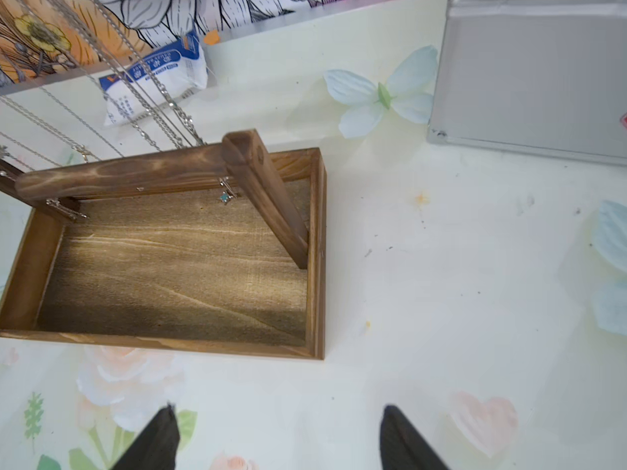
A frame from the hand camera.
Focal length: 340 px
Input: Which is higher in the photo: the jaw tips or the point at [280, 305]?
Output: the point at [280, 305]
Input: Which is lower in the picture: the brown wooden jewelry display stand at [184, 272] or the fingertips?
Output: the fingertips
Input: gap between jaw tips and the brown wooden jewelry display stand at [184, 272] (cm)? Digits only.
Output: 23.3
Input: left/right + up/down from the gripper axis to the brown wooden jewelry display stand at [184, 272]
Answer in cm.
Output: left 8.8, down 8.5
